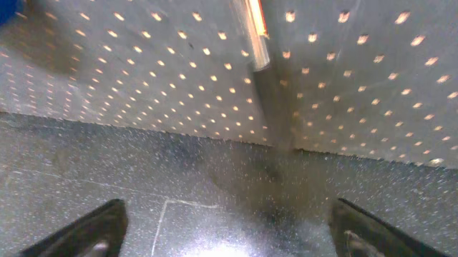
Q1. Alignment to the pegboard at (134, 63), two components please: lateral and vertical.
[A] 76 mm to the right; 33 mm down [B] 76 mm to the right; 33 mm up [C] 76 mm to the left; 33 mm down [D] 76 mm to the left; 33 mm up
A1. D

Q2. How far ahead of the fingertips is the pegboard at (134, 63), measured along the gripper's pointing direction?
[A] 112 mm [B] 189 mm [C] 66 mm [D] 39 mm
A2. A

